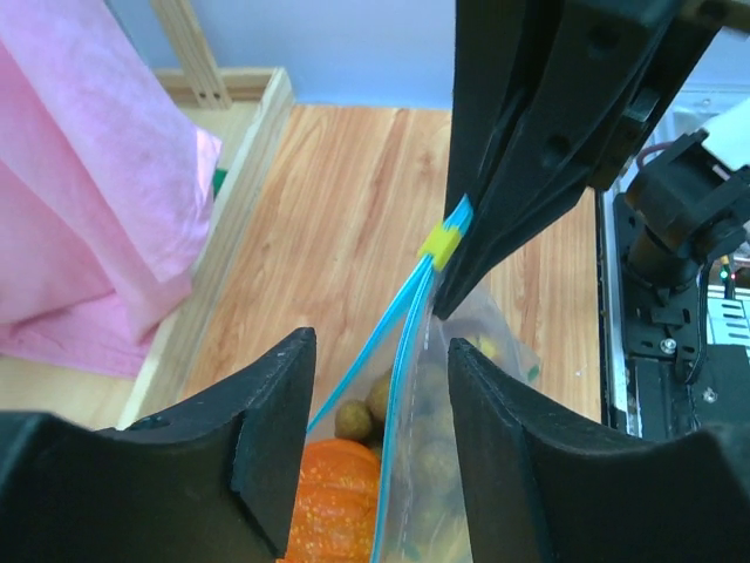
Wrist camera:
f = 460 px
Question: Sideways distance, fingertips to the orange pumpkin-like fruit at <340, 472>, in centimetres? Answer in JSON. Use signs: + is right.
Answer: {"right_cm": -2.8}

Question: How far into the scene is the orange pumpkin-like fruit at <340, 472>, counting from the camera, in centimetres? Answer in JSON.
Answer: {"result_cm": 31.1}

